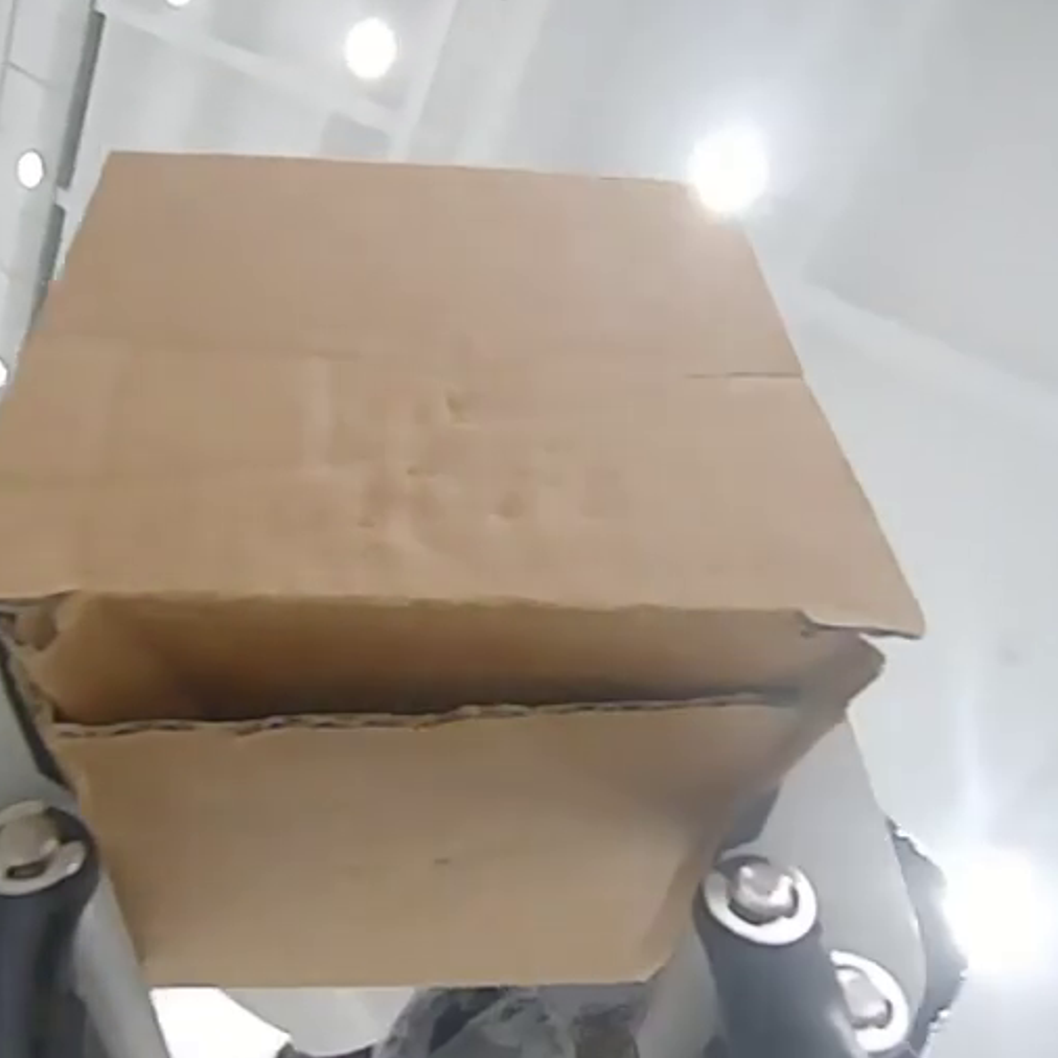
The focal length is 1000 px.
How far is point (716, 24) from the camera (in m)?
5.253
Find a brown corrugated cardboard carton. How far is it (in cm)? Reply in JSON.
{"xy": [419, 542], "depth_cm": 8.3}
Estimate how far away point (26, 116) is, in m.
7.212
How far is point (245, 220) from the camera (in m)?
0.117
